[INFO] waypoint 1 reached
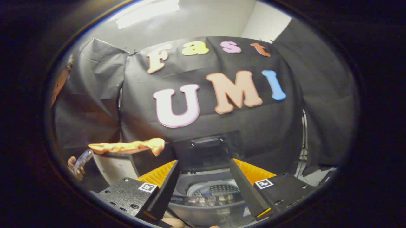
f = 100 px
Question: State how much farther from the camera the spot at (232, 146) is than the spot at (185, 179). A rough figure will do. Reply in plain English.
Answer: 17 cm more distance.

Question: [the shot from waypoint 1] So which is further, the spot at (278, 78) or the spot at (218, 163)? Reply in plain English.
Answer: The spot at (278, 78) is the more distant one.

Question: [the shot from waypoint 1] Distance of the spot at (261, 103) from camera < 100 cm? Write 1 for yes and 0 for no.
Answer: 1

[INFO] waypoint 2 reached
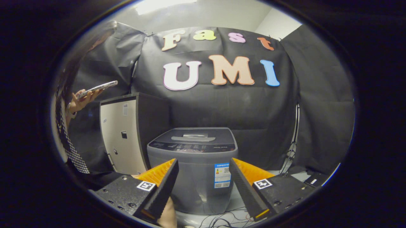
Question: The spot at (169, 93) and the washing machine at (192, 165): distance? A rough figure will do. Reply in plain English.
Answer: Approximately 56 cm.

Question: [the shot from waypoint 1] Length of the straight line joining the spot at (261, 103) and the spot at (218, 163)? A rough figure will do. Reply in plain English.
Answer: Straight line: 49 cm.

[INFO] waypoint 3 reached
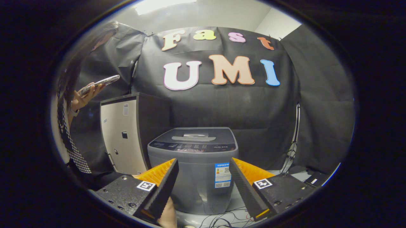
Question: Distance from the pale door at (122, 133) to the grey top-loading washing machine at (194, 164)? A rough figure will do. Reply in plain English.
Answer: approx 36 cm

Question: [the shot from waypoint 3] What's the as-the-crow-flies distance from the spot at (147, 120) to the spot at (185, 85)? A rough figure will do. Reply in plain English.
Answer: Around 39 cm.

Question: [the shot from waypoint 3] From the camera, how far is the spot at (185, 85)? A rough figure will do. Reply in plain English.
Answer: It's 66 cm away.

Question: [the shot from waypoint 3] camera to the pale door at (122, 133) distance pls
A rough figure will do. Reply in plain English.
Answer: I'd say 35 cm.

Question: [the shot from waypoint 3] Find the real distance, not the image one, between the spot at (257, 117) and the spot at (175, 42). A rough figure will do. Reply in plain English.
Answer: Roughly 99 cm in a straight line.

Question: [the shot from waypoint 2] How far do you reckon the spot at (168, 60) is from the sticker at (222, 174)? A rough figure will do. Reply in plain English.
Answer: Roughly 88 cm in a straight line.

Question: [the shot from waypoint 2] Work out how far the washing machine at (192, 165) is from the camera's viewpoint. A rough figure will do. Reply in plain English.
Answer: Its depth is about 28 cm.

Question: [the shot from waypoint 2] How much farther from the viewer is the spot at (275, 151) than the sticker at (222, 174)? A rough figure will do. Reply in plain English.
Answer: Close to 38 cm.

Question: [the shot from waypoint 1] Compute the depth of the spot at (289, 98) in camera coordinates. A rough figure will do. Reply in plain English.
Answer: Somewhere near 59 cm.

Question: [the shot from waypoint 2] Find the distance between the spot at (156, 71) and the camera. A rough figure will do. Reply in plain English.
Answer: It's roughly 66 cm from the lens.

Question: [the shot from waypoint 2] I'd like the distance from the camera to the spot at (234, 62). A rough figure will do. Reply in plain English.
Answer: 65 cm.

